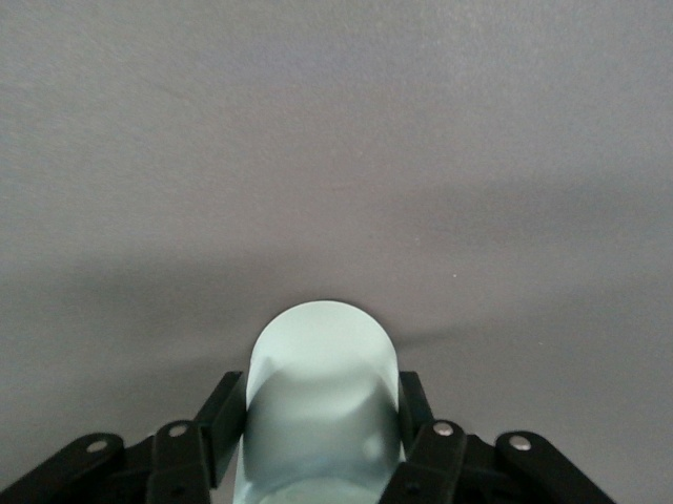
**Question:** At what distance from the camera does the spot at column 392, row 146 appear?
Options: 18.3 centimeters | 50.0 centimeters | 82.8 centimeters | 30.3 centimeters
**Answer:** 18.3 centimeters

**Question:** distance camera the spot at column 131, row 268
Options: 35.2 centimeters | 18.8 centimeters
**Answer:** 18.8 centimeters

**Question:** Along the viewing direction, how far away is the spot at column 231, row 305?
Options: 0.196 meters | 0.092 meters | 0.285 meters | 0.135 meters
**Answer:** 0.196 meters

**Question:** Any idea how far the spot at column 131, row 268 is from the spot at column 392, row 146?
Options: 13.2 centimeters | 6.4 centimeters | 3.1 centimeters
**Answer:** 13.2 centimeters

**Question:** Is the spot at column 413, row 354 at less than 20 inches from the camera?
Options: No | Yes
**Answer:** Yes

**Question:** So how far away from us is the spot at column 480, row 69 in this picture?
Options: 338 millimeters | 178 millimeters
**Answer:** 178 millimeters

